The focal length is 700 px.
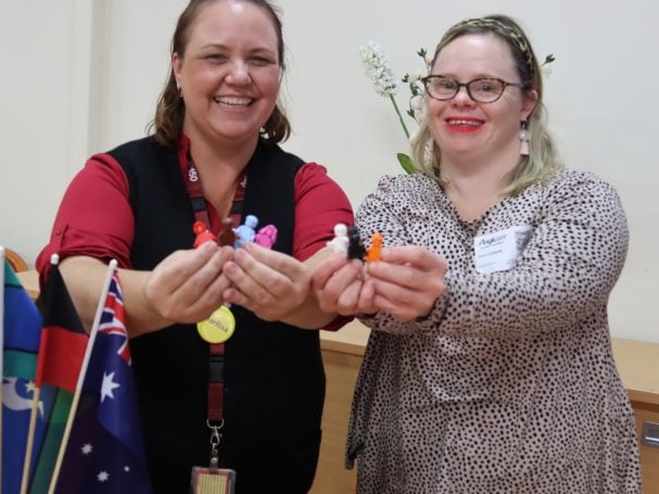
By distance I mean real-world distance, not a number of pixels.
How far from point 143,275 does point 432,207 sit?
59cm

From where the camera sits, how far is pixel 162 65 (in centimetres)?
330

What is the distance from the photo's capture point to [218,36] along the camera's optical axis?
1.30m

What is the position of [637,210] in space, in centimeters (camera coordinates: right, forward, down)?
(108, 246, -13)

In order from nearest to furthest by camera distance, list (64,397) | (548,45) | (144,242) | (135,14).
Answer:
(64,397) < (144,242) < (548,45) < (135,14)

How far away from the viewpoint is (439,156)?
1.51 meters

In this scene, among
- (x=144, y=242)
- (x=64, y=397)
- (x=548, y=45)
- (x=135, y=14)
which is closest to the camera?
(x=64, y=397)

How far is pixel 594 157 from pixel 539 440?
4.91ft

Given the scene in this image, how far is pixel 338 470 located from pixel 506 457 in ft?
3.26

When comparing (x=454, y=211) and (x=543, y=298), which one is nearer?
(x=543, y=298)

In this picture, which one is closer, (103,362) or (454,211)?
(103,362)

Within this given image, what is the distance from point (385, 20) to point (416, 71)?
0.80 feet

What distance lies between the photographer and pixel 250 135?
138cm

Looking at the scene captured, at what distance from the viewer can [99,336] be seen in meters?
1.09

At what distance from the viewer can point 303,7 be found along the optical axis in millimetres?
2969

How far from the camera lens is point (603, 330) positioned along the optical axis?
4.36 feet

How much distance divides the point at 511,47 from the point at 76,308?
964 mm

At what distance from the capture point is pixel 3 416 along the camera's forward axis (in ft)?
3.42

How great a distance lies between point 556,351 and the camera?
4.27 feet

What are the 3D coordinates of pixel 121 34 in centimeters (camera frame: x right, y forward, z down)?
(-101, 334, -103)

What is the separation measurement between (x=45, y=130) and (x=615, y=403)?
3098 mm

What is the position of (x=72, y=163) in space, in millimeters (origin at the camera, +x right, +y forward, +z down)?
(-1288, 3458, -418)

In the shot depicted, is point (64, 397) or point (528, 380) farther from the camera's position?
point (528, 380)
